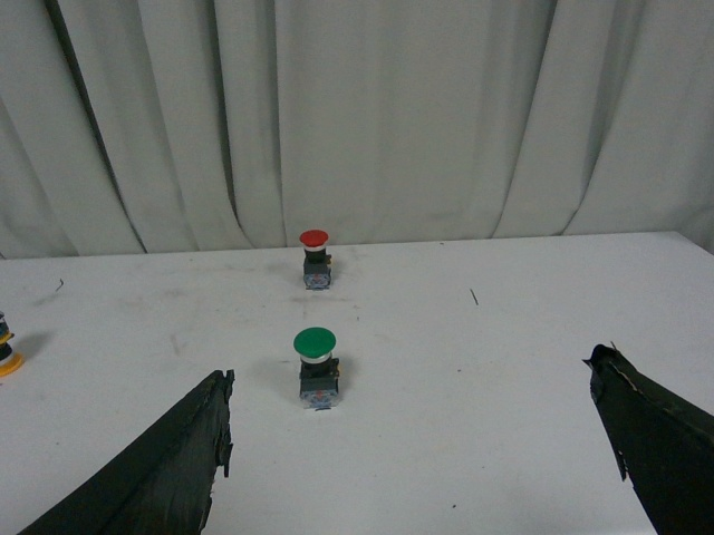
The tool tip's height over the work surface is 26.9 cm.
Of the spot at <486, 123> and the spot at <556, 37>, the spot at <486, 123> is lower.
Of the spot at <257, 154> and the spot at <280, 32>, the spot at <280, 32> is higher.
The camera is 34.1 cm above the work surface.
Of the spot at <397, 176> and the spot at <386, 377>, the spot at <397, 176> is higher.
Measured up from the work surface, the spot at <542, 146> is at 16.1 cm.
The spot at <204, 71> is 27.3 cm above the work surface.
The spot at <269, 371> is 0.0 cm above the work surface.
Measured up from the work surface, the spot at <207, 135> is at 19.4 cm.
